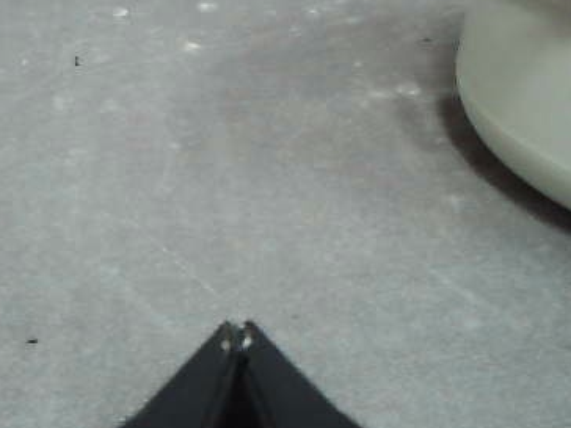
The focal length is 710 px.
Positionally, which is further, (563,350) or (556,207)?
(556,207)

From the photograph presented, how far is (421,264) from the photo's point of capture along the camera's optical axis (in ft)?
1.02

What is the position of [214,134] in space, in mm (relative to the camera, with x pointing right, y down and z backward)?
(-40, -45, -395)

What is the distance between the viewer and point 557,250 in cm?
32.1

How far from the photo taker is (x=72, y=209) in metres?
0.34

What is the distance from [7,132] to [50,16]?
0.567 feet

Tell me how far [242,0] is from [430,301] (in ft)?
1.13

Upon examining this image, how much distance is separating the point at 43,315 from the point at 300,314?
103 mm

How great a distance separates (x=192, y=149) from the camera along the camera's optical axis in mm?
381

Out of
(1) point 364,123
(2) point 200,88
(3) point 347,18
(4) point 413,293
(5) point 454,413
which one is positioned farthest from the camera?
(3) point 347,18

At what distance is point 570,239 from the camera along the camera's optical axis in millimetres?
327

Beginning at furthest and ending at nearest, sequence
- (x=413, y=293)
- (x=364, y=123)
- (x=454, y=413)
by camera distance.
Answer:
(x=364, y=123), (x=413, y=293), (x=454, y=413)

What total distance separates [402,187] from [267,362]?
0.838 ft

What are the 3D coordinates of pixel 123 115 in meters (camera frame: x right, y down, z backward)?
(-0.095, -0.058, -0.409)

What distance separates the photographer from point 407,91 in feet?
1.44

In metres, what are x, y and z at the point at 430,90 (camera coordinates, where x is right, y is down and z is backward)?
(0.088, -0.076, -0.440)

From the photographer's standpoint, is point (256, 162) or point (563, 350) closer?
point (563, 350)

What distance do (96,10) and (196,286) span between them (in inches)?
12.69

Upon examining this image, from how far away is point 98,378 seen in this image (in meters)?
0.26

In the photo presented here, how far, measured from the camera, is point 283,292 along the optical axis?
0.971 feet

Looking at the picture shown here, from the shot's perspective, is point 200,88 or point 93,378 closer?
point 93,378

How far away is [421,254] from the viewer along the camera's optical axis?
316mm

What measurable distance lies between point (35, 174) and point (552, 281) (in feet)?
0.82
